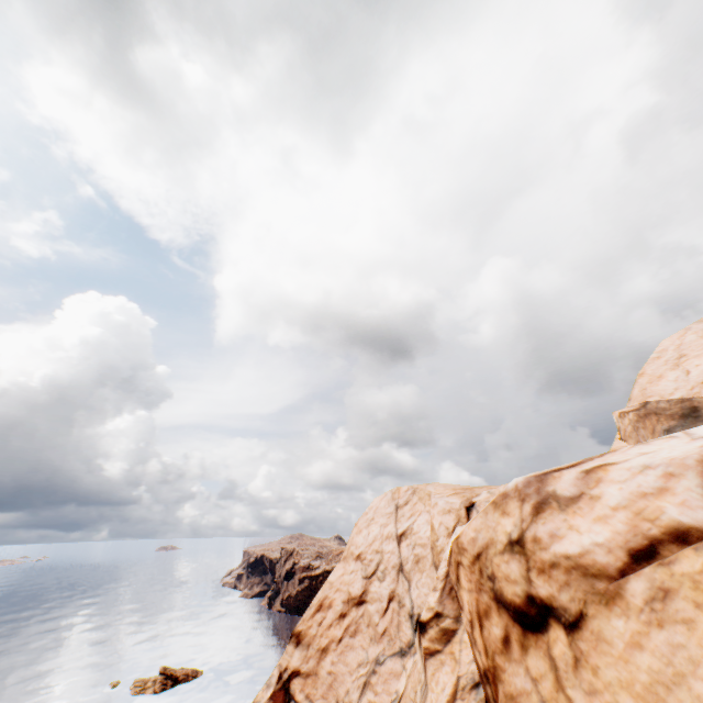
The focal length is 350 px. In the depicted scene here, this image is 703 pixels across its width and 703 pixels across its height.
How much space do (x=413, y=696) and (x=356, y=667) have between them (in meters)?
22.6

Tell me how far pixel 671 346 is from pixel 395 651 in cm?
3843

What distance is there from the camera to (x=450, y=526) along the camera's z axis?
113 ft

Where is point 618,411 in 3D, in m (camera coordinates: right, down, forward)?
(22.33, 5.00, 29.34)

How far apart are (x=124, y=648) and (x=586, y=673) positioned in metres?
95.9

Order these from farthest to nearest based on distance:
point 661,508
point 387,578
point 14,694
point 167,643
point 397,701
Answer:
point 167,643 → point 14,694 → point 387,578 → point 397,701 → point 661,508

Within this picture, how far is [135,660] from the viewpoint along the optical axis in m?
64.9

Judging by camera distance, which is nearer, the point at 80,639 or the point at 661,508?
the point at 661,508

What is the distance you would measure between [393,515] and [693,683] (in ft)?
138

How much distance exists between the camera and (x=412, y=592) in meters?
36.5

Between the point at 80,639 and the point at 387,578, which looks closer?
the point at 387,578

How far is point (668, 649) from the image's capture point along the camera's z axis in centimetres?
760

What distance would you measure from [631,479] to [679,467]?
3.78 ft

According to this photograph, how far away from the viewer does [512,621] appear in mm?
11242

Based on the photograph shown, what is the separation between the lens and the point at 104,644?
241 feet

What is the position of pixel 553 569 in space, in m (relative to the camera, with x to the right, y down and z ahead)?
(5.94, 6.43, 10.37)

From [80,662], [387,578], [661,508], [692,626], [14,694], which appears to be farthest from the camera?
[80,662]

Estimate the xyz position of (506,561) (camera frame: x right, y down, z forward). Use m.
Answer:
(5.17, 7.00, 11.70)

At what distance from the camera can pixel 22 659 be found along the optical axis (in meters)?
66.4

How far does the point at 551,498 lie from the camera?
11.3 m

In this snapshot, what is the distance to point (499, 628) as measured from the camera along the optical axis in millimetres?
11633

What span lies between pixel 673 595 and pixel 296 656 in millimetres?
48263

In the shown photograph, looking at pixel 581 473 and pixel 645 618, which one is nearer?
pixel 645 618
